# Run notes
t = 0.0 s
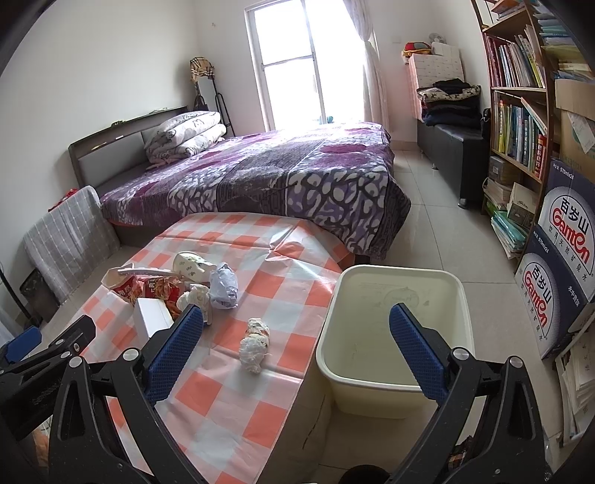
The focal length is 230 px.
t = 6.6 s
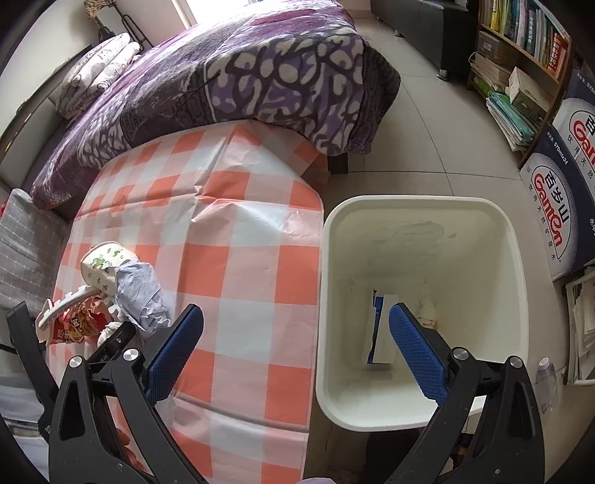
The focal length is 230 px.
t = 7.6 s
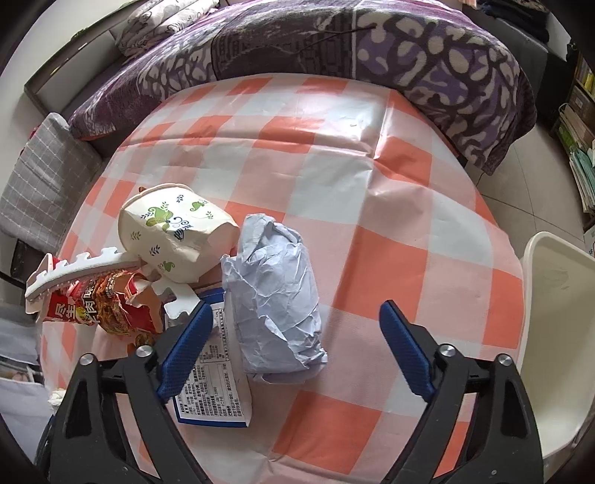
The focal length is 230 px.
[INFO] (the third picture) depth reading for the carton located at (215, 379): 11.7 centimeters
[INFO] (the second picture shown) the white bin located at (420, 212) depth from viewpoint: 22.1 centimeters
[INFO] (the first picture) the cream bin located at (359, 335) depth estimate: 49.0 centimeters
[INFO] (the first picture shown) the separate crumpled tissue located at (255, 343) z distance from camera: 27.4 centimeters
